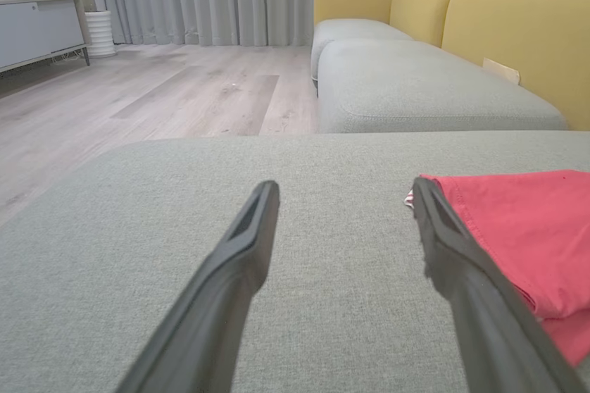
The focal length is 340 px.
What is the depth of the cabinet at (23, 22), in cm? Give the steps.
Physical size ≈ 32.0 cm
Opposite edges: (19, 2), (32, 58)
Size in pixels = √((32 - 19)² + (58 - 2)²) = 57 px
Depth = focal length · physical size / size in pixels = 340 · 32.0 / 57 = 190.9 cm
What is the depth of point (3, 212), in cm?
92.8
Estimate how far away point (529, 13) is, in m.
1.002
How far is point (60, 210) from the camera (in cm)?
34.4
